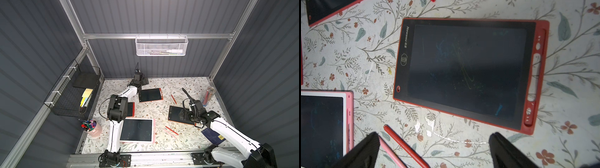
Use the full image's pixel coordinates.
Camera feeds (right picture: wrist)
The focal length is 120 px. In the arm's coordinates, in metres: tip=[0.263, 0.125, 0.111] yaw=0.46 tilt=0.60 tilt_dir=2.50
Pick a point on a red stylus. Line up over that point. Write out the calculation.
Red stylus: at (406, 148)
Going straight down, the gripper lands at: (455, 110)
Offset right in the image ≈ -0.087 m
Offset up in the image ≈ -0.071 m
Image right, in the arm's axes = (cos(yaw), sin(yaw)) = (cos(0.46), sin(0.46)) = (0.896, 0.444)
Image up, in the arm's axes = (-sin(yaw), cos(yaw)) = (-0.444, 0.896)
Move = offset right · image right + offset up · image up = -0.087 · (0.896, 0.444) + (-0.071) · (-0.444, 0.896) = (-0.046, -0.102) m
Goal = tip + move = (0.263, 0.125) + (-0.046, -0.102) = (0.217, 0.023) m
Length of the move = √((-0.046)² + (-0.102)²) = 0.112 m
Already lined up (within 0.02 m)? 0.112 ≥ 0.02, so no
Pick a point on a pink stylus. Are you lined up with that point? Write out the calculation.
Pink stylus: at (396, 158)
Going straight down, the gripper lands at: (455, 110)
Offset right in the image ≈ -0.108 m
Offset up in the image ≈ -0.090 m
Image right, in the arm's axes = (cos(yaw), sin(yaw)) = (cos(0.46), sin(0.46)) = (0.896, 0.444)
Image up, in the arm's axes = (-sin(yaw), cos(yaw)) = (-0.444, 0.896)
Move = offset right · image right + offset up · image up = -0.108 · (0.896, 0.444) + (-0.090) · (-0.444, 0.896) = (-0.057, -0.129) m
Goal = tip + move = (0.263, 0.125) + (-0.057, -0.129) = (0.206, -0.004) m
Length of the move = √((-0.057)² + (-0.129)²) = 0.141 m
Lined up (within 0.02 m)? 0.141 ≥ 0.02, so no
